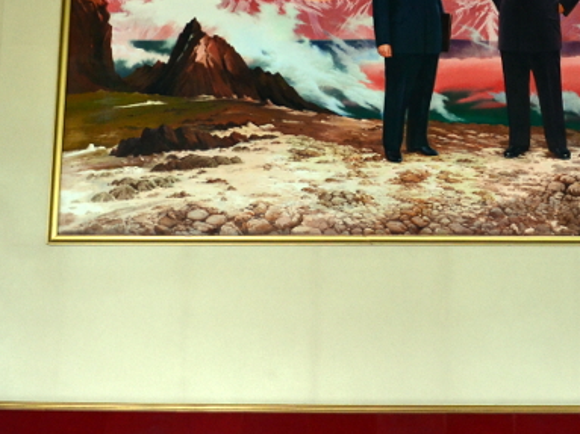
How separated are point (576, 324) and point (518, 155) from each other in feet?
4.74

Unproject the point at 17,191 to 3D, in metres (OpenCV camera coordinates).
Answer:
(-2.20, -0.22, 8.74)

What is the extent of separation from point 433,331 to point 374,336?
1.56ft

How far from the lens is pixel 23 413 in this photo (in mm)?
8240

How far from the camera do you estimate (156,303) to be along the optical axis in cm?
838

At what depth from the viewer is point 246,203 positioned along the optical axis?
27.2 ft

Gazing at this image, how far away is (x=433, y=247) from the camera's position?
7.97 meters

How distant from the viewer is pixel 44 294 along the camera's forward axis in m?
8.59

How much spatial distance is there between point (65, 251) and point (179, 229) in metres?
0.96

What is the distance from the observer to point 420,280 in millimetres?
7960

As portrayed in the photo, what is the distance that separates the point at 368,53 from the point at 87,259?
2850 millimetres

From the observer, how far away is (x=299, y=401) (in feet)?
26.4

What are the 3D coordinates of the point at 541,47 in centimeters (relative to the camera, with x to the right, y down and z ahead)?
(206, -140, 798)

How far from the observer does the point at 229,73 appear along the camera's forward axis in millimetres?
8468

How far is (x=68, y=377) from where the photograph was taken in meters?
8.47

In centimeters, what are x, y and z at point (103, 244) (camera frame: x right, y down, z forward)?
(-148, 22, 852)

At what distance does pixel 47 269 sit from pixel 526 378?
3991 millimetres

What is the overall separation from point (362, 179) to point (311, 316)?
1185 millimetres
